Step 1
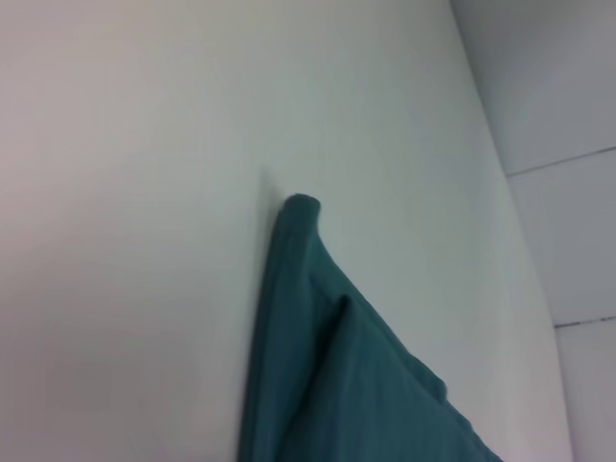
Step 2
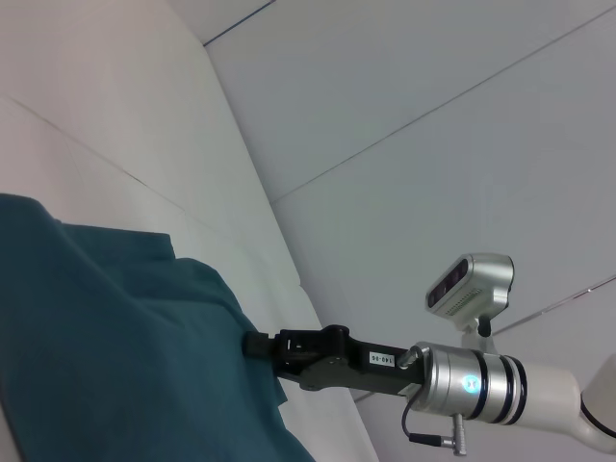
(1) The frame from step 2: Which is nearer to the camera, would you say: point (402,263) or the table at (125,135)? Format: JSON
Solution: {"value": "table at (125,135)"}
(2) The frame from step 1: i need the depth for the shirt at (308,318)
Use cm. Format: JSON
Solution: {"value_cm": 22.1}
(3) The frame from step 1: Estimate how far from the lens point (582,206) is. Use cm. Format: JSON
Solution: {"value_cm": 106.1}
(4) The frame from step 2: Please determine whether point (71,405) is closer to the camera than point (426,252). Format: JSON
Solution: {"value": true}
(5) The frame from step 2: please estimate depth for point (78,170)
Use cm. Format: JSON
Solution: {"value_cm": 47.3}
